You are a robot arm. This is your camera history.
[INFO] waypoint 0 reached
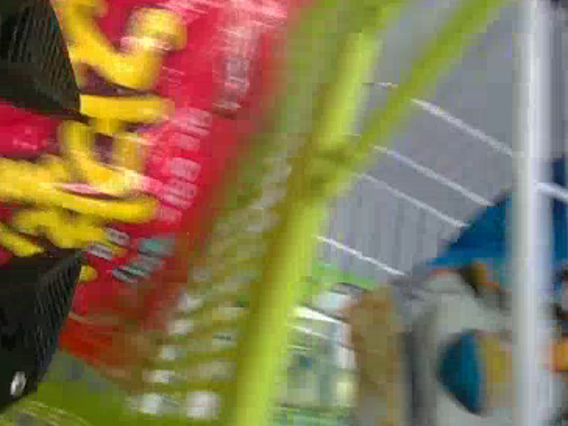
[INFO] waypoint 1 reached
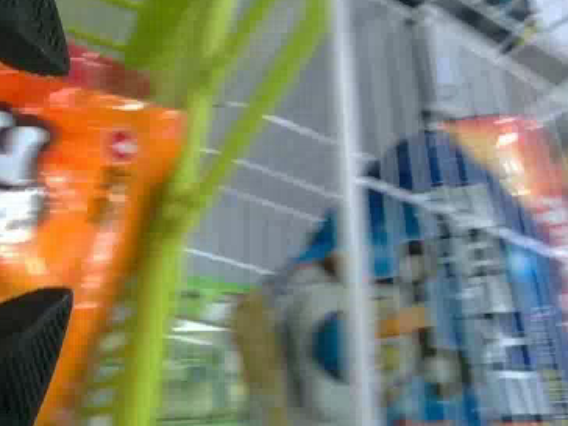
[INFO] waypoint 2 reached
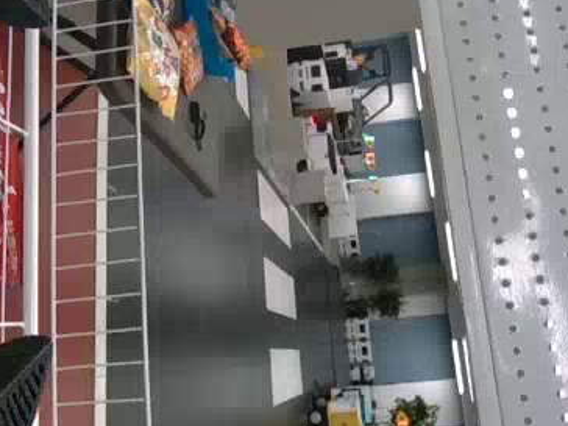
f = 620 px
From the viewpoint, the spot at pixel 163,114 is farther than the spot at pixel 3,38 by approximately 84.4 cm.
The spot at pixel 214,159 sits 181.8 cm from the camera.
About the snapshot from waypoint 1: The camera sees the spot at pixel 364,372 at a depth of 26.0 cm.
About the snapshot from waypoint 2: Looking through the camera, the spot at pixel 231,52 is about 173.6 cm away.
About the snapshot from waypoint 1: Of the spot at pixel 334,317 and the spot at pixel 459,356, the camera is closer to the spot at pixel 459,356.
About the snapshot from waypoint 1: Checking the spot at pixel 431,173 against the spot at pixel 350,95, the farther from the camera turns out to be the spot at pixel 431,173.
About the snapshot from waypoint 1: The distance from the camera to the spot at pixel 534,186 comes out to 44.6 cm.
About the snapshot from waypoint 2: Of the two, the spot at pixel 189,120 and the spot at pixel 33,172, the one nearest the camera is the spot at pixel 33,172.
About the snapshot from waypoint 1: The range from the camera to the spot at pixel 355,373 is 26.0 cm.
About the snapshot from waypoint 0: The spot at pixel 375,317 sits 49.1 cm from the camera.
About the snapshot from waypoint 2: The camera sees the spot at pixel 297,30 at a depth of 245.3 cm.
